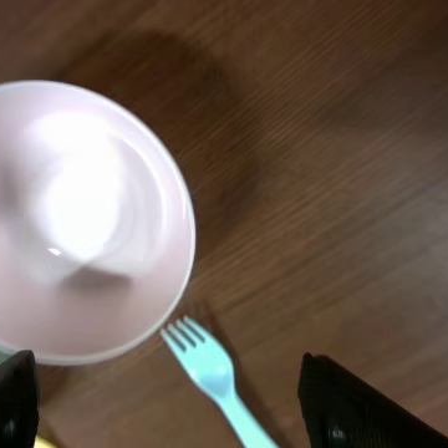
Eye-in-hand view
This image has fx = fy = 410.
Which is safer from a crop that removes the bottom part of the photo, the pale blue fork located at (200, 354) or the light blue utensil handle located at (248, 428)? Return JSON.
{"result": "the pale blue fork"}

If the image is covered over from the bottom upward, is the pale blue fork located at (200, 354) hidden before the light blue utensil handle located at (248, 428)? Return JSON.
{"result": "no"}

